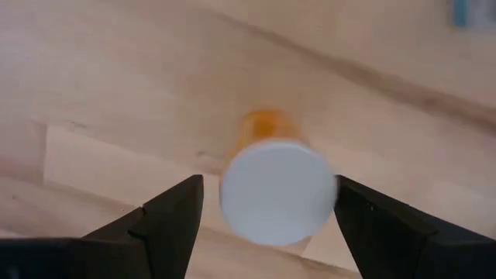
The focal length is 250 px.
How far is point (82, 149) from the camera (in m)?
0.160
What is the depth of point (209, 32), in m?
0.137
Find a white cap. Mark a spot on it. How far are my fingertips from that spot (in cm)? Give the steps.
Where the fingertips would meet: at (270, 183), depth ≈ 10.9 cm
White cap: at (277, 187), depth ≈ 9.2 cm
Ahead = object depth − fingertip depth = 9.2 − 10.9 = -1.7 cm
Right of the fingertips ≈ 0.1 cm
Down from the fingertips ≈ -0.2 cm
Total distance = √(ahead² + right² + down²) = √((-1.7)² + 0.1² + (-0.2)²) = 1.7 cm
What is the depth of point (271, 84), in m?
0.147
